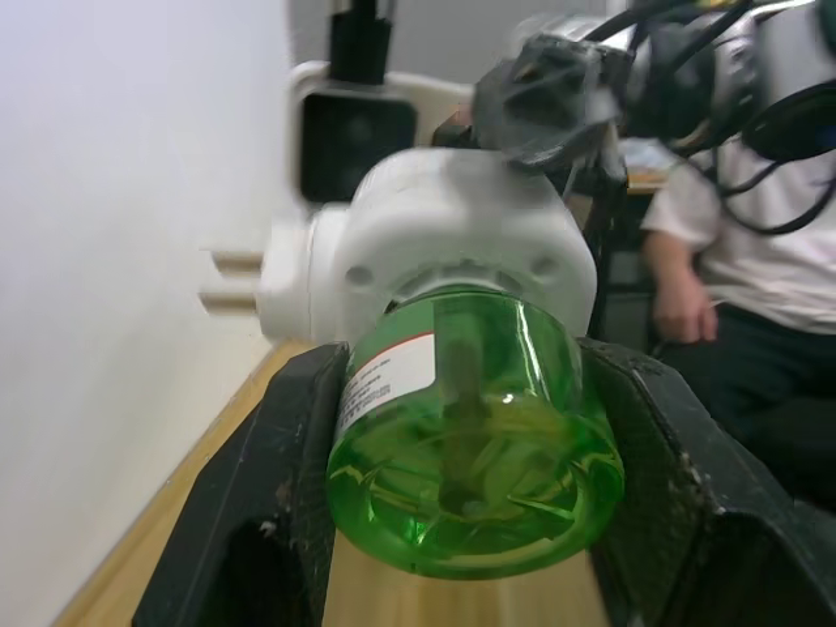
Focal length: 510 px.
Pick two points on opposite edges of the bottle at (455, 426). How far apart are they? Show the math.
True size ~ 4.7 cm
Opposite edges: (410, 299), (508, 574)
Size in pixels = sqrt((508 - 410)**2 + (574 - 299)**2) = 292 px
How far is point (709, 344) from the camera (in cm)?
88.9
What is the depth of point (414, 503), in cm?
7.5
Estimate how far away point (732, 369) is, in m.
0.880
